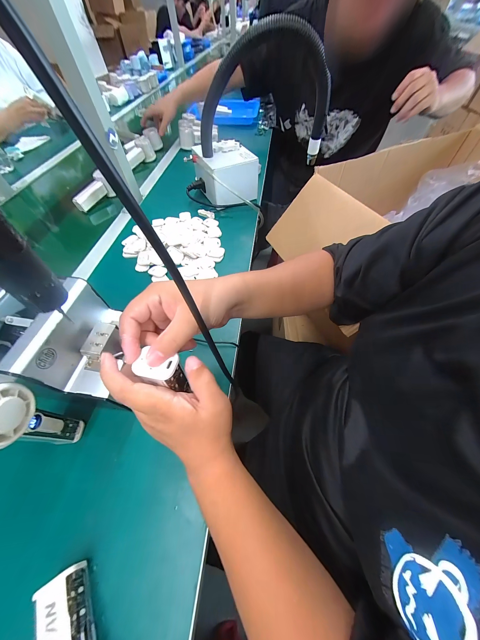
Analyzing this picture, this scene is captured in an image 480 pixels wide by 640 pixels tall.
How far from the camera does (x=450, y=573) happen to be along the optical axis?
0.410 feet

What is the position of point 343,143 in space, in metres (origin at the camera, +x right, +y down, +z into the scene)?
(0.339, -0.580, 0.703)

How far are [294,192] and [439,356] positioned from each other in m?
0.902

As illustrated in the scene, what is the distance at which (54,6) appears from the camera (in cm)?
34.4

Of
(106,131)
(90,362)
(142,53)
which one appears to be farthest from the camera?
(142,53)

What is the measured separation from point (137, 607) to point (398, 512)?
273mm

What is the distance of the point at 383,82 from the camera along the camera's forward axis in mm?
533

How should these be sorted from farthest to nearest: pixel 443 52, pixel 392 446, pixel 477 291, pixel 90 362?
pixel 443 52 > pixel 90 362 > pixel 392 446 > pixel 477 291

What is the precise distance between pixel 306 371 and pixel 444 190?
2.060 ft

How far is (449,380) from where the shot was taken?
162 mm

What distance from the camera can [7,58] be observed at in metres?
0.894

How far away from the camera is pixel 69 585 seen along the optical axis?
0.687 feet

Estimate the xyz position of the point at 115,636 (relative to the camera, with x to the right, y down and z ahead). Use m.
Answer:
(-0.117, 0.297, 0.200)

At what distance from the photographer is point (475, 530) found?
0.395ft

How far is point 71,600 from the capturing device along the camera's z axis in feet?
0.670

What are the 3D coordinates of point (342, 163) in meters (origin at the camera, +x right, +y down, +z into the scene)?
(0.239, -0.363, 0.497)

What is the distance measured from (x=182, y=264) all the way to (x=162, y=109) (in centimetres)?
79.4

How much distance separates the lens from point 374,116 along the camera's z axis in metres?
0.635

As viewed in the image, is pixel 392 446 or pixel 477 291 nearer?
pixel 477 291

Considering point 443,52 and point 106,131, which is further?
point 443,52

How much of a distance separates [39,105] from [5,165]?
1.111 feet

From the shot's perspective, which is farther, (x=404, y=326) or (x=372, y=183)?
(x=372, y=183)

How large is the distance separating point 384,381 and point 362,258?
0.498ft
